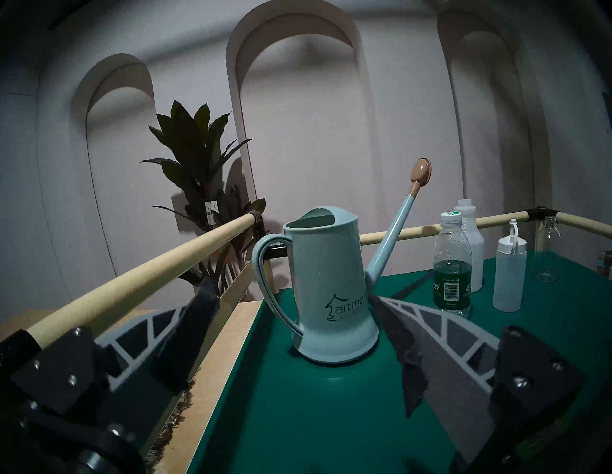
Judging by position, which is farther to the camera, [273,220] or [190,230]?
[273,220]

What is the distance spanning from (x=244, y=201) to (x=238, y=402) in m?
1.202

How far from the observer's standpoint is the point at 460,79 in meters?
1.355

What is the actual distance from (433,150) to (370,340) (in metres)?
1.334

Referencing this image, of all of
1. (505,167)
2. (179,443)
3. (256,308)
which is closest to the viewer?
(179,443)

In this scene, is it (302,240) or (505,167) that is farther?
(505,167)

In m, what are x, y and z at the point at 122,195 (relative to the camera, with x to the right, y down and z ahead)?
(-1.332, -0.296, 1.580)

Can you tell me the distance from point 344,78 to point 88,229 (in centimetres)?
209.2

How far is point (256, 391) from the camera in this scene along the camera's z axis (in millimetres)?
300

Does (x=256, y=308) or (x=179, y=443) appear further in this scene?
(x=256, y=308)

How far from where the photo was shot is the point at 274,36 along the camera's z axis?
1.349m

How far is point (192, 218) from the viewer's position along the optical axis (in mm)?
1294

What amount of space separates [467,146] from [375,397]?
1.774 metres

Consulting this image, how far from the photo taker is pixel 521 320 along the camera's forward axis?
31.9 cm

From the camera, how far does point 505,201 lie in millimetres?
1495

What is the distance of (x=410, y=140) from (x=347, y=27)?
0.813m

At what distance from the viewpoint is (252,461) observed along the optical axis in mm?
200

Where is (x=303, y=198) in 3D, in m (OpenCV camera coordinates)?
(0.015, -0.250, 1.558)

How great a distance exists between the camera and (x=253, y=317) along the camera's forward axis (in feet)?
1.782

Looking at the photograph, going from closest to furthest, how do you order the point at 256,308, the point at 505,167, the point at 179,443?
the point at 179,443, the point at 256,308, the point at 505,167

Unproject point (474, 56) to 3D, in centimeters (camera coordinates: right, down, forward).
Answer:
(123.3, -127.3, 130.7)

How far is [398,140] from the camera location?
1.288 metres

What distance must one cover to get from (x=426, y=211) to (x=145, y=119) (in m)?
1.967
